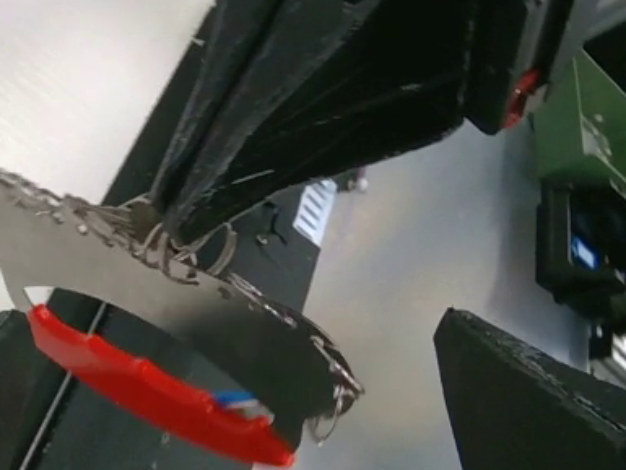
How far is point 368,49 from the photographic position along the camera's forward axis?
0.166 meters

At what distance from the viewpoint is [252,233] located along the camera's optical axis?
0.500 m

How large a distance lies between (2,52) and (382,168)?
1.112ft

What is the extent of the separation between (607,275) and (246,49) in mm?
651

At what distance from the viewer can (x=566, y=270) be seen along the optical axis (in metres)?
0.726

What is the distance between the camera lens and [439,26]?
16.2cm

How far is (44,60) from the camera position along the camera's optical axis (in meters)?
0.425

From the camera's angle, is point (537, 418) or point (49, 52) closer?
point (537, 418)

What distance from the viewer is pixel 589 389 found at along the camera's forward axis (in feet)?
0.340

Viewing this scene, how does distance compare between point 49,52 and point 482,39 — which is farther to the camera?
point 49,52

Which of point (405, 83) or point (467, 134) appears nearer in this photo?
point (405, 83)

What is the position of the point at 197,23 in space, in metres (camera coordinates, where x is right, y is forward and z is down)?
(-0.089, 0.531, -0.160)

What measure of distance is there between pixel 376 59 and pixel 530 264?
0.634m

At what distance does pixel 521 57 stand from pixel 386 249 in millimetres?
446

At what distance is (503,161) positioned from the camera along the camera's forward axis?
2.585ft

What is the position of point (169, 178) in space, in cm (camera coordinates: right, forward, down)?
(-3.5, 17.1, -1.4)

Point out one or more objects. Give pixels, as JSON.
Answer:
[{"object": "green circuit board", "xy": [602, 135]}, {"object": "keyring", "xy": [197, 306]}]

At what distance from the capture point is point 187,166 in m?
0.170
